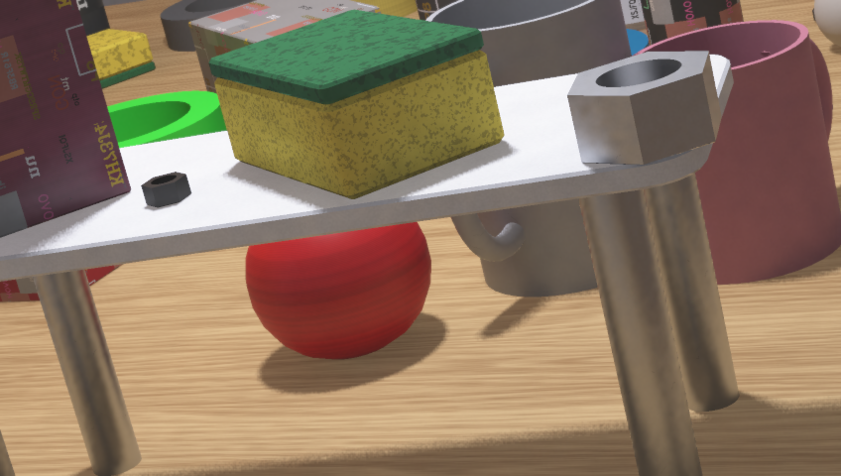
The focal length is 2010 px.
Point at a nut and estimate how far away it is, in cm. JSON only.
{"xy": [645, 107], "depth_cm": 55.2}
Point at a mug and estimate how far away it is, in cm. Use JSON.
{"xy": [768, 152], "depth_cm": 76.4}
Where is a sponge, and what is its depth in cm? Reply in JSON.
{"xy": [358, 100], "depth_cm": 58.3}
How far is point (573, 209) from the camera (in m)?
0.803
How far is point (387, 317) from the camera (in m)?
0.776
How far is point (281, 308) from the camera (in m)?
0.775
